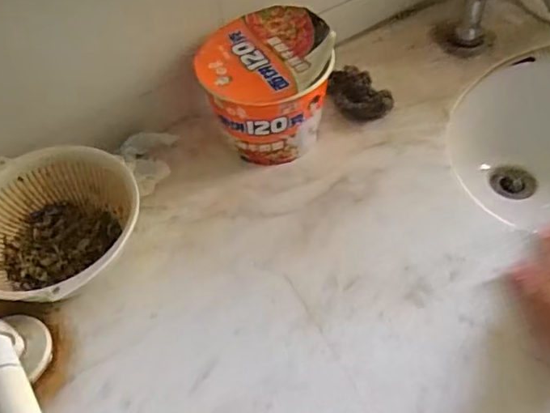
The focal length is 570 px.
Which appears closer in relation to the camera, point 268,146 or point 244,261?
point 244,261

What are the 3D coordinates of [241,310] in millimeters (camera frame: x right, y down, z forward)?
(-32, 98, 540)

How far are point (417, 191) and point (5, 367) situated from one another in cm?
42.6

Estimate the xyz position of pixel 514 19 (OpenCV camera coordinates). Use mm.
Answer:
(322, -253, 774)

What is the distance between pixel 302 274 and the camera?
0.56 m

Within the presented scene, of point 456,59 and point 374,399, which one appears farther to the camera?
point 456,59

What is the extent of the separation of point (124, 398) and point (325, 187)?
29.5 cm

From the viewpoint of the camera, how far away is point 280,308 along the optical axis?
54.0cm

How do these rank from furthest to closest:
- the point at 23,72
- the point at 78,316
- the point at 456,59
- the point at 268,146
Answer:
the point at 23,72, the point at 456,59, the point at 268,146, the point at 78,316

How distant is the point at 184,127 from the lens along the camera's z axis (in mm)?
705

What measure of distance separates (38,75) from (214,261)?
64.1 centimetres

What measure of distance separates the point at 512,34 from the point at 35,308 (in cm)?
67.2

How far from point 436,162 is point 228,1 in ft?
1.89

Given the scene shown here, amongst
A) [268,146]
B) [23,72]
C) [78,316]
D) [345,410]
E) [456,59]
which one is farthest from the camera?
[23,72]

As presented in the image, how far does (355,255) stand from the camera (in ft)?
1.89

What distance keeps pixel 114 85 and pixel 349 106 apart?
0.56m

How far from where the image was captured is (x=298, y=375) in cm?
49.8

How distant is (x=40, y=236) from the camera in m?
0.58

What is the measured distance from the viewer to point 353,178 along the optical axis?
0.63 metres

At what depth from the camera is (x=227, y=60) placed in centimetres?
61.3

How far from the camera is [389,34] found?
78.9cm

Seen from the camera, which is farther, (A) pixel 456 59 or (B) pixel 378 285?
(A) pixel 456 59

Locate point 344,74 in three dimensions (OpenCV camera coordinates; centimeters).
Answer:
(8.5, -16.3, 70.7)
